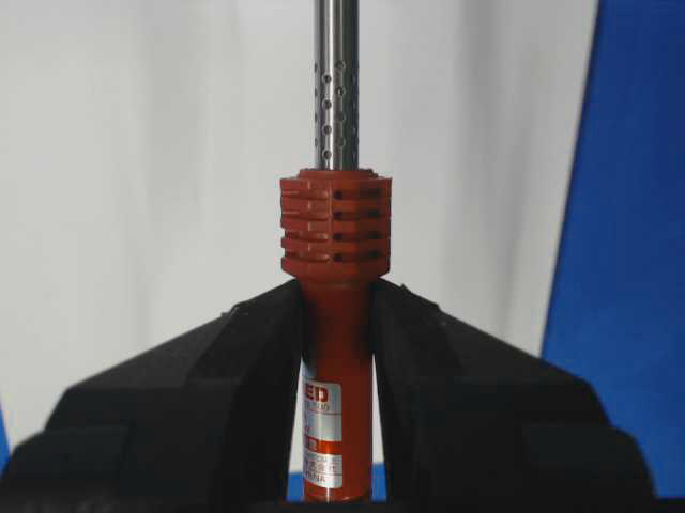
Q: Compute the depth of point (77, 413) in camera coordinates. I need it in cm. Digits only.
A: 7.7
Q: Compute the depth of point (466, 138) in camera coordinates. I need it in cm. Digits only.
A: 27.4
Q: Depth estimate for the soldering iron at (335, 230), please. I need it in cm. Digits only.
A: 14.5
